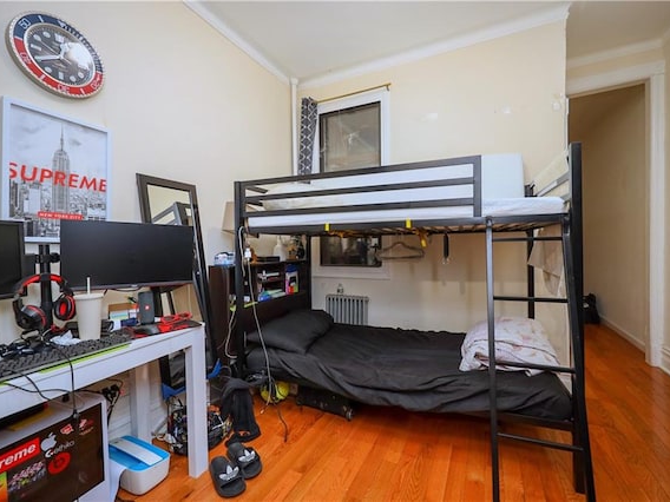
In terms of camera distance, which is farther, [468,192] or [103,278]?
[468,192]

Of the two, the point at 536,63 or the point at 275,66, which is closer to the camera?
the point at 536,63

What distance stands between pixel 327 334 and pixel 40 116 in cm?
220

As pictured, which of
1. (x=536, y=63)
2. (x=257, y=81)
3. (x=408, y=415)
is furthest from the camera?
(x=257, y=81)

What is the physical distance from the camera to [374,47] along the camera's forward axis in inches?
112

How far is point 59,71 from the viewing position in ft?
5.12

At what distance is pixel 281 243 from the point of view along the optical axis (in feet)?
9.66

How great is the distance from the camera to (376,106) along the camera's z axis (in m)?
3.13

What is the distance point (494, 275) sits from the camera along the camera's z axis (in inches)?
102

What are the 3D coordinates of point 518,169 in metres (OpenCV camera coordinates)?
(1.48, -0.66, 2.37)

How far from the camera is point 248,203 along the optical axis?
220 centimetres

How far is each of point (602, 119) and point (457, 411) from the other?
4.55 m

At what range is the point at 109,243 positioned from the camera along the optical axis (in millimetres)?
1466

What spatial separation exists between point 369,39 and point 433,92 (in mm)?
756

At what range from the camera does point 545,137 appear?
7.93ft

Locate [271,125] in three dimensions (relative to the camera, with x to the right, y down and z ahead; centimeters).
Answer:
(-64, -129, 311)

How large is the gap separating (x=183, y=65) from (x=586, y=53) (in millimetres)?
3602

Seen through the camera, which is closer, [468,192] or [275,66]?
[468,192]

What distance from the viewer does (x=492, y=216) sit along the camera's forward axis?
1.55 meters

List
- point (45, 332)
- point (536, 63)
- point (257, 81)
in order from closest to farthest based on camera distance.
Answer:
point (45, 332)
point (536, 63)
point (257, 81)

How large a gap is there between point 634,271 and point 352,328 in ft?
10.8

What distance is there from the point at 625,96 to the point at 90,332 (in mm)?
5174

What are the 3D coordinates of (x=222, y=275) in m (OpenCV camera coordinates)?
(-0.84, 0.18, 2.27)
